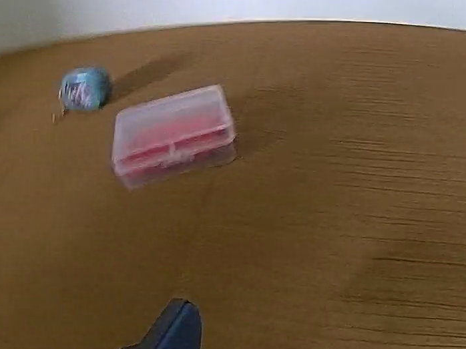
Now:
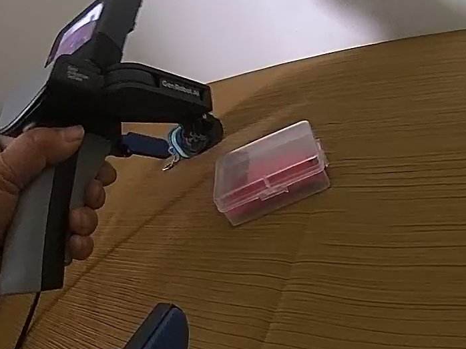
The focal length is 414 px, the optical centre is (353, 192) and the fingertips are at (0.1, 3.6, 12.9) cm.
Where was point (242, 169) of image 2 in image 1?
[144, 129]
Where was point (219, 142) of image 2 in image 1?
[120, 98]
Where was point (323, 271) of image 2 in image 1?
[229, 249]
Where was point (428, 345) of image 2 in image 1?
[348, 341]
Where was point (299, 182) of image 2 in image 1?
[206, 151]
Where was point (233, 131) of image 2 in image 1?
[135, 87]
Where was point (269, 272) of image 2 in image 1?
[169, 244]
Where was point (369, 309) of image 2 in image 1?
[280, 295]
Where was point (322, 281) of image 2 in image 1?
[228, 259]
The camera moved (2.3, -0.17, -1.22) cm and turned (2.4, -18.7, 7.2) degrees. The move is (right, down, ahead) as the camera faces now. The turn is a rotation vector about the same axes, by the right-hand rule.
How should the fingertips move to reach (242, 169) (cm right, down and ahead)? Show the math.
Same point in image 1: (144, 129)
Lens distortion: too large to triangulate
Depth ≈ 25.6 cm
Right of the camera = (x − centre x) × depth ÷ focal length = (242 − 353) × 25.6 ÷ 414 = -6.9 cm
Down from the camera = (y − centre y) × depth ÷ focal length = (169 − 192) × 25.6 ÷ 414 = -1.4 cm
Offset = (right, down, depth) − fingertips = (-6.9, -1.4, 25.6) − (0.1, 3.6, 12.9) = (-7.0, -5.0, 12.7) cm
Between the fingers? no
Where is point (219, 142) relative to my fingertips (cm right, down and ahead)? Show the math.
Same point in image 1: (120, 98)
Lens distortion: too large to triangulate
Depth ≈ 34.4 cm
Right of the camera ≈ -11.5 cm
Down from the camera ≈ -4.4 cm
Offset = (right, down, depth) − fingertips = (-11.5, -4.4, 34.4) − (0.1, 3.6, 12.9) = (-11.6, -8.0, 21.5) cm
Between the fingers? no
